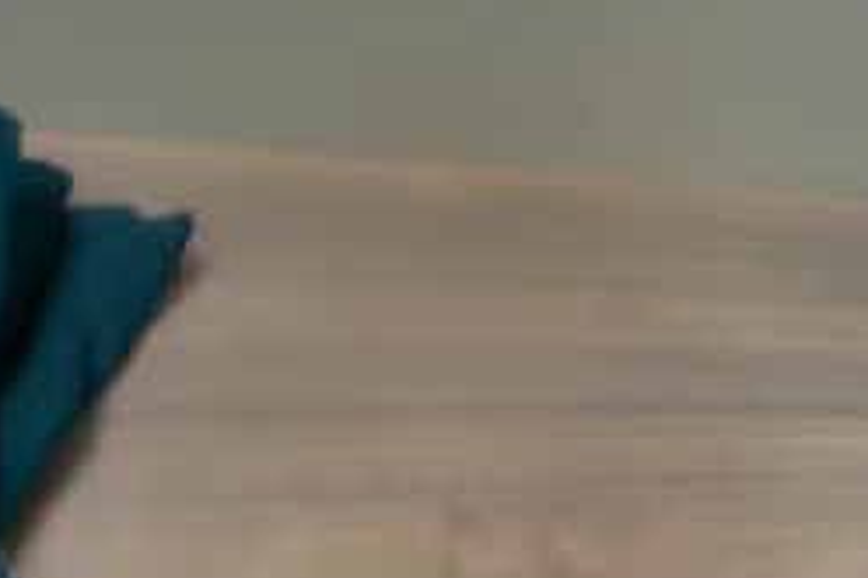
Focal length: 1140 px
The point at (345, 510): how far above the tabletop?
about 0.0 centimetres
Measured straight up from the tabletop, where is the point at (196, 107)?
about 2.0 centimetres
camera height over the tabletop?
about 26.6 centimetres
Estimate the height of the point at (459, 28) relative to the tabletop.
about 7.9 centimetres
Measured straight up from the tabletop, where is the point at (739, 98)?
about 5.6 centimetres
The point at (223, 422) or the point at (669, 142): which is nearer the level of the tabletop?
the point at (223, 422)
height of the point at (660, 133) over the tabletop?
about 2.9 centimetres
